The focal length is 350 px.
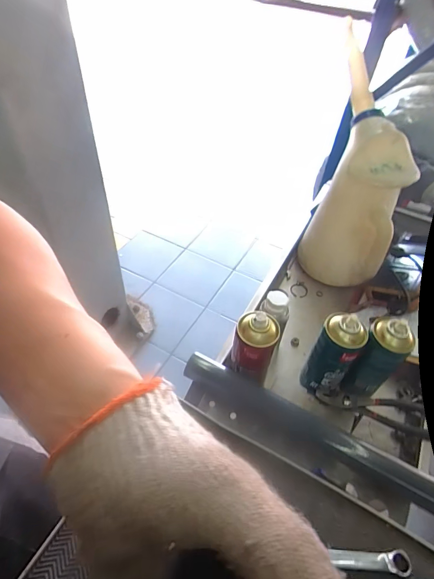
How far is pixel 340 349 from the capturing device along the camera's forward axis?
1.636ft

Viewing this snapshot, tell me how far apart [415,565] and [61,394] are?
0.429 meters

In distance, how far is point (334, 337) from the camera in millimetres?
508

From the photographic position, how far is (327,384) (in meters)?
0.571

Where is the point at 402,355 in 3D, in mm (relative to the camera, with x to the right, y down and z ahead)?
(267, 95, 504)

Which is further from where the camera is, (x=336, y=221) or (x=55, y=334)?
(x=336, y=221)

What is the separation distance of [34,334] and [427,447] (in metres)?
0.563

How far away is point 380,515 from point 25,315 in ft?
1.462

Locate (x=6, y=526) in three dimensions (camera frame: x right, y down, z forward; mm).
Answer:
(-227, 256, 378)

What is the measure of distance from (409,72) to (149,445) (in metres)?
1.385

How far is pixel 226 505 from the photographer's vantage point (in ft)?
0.427

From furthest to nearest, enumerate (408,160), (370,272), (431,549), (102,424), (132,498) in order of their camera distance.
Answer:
(370,272), (408,160), (431,549), (102,424), (132,498)

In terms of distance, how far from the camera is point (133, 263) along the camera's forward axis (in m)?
1.831

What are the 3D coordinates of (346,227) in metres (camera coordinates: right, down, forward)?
(0.249, -0.118, 0.671)

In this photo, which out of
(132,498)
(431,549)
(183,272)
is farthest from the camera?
(183,272)

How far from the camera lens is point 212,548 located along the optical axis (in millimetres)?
133

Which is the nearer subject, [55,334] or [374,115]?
[55,334]

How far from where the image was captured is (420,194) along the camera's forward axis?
0.700 meters

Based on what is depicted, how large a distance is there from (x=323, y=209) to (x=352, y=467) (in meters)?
0.469

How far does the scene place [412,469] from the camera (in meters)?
0.467

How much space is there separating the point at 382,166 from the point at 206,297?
3.958ft

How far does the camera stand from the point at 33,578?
1.181 feet
